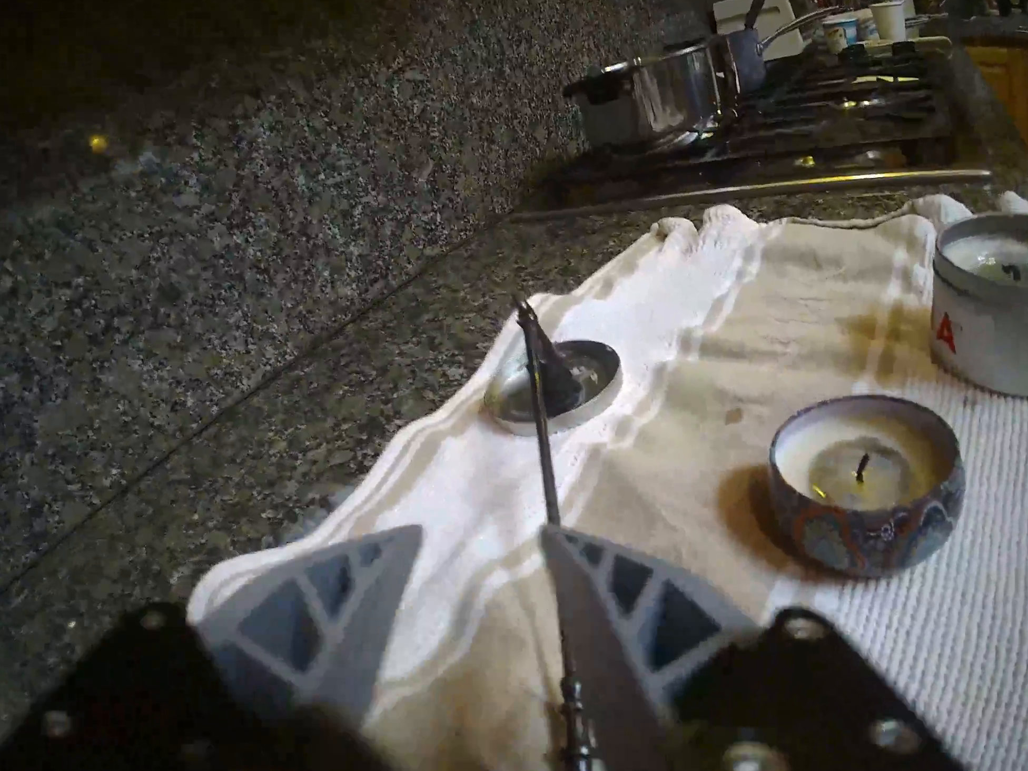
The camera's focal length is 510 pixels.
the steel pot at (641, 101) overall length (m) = 0.17
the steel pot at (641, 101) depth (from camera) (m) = 0.56
